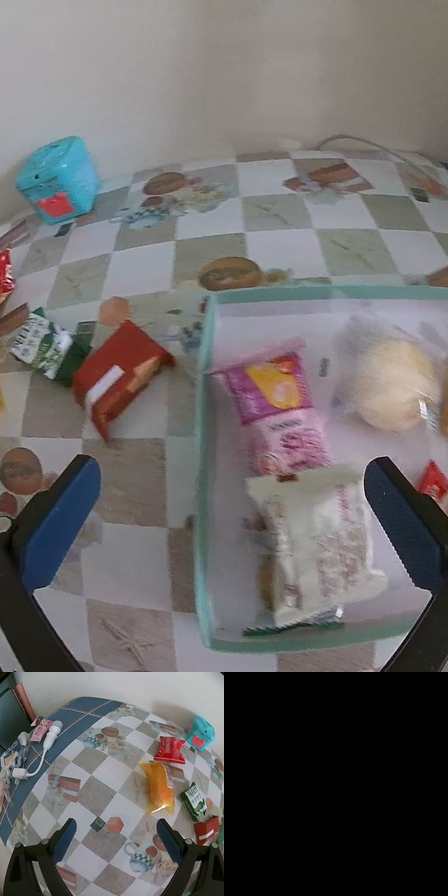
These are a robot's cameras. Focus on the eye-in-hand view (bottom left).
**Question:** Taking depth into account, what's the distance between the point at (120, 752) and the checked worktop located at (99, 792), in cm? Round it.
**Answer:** roughly 11 centimetres

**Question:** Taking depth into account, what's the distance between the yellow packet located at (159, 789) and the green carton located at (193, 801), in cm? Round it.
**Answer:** roughly 9 centimetres

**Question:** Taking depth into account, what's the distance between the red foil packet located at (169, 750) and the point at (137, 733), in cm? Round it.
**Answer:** roughly 11 centimetres

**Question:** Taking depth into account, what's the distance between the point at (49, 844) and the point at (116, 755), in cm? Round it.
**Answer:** roughly 22 centimetres

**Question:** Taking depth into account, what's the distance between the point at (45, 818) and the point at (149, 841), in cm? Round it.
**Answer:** roughly 22 centimetres

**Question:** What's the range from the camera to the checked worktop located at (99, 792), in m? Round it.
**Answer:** About 0.21 metres.

